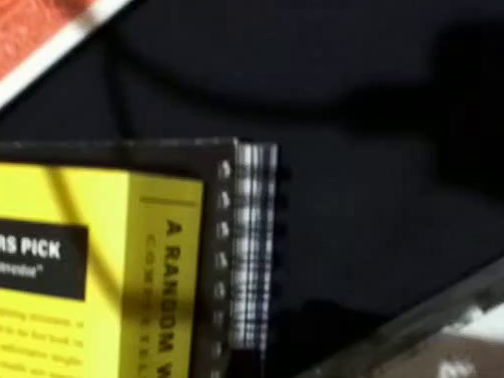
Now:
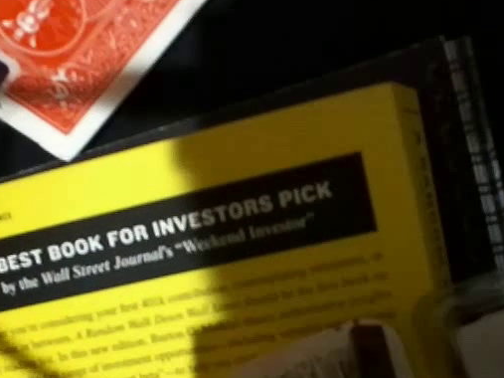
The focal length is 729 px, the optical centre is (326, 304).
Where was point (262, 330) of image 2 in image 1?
out of view
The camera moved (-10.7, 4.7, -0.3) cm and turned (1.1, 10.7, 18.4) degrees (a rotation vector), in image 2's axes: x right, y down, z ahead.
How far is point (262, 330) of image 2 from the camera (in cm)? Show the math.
In image 1: out of view, so can't triangulate
Depth ≈ 19.2 cm
